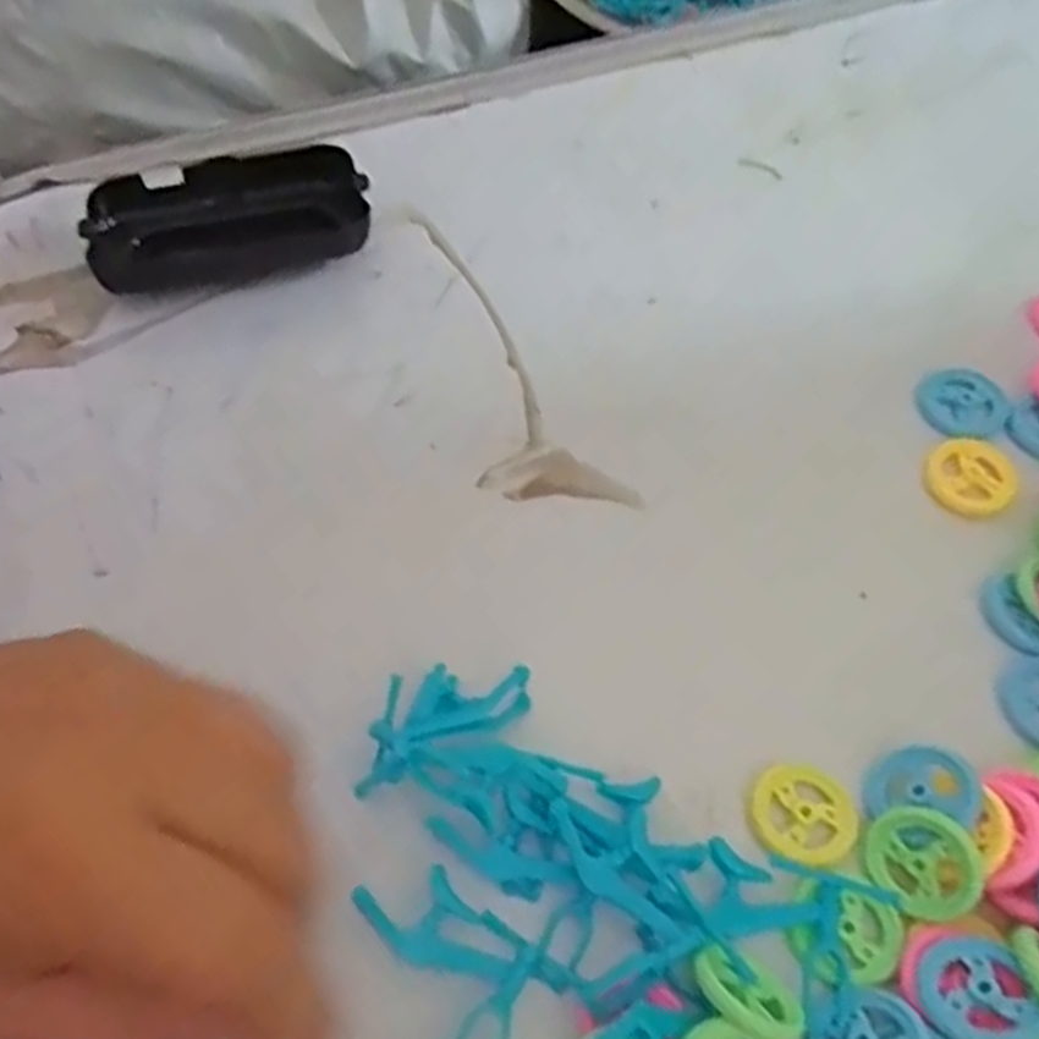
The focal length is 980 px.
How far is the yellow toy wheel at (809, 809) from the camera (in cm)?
28.6
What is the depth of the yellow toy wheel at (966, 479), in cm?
34.0
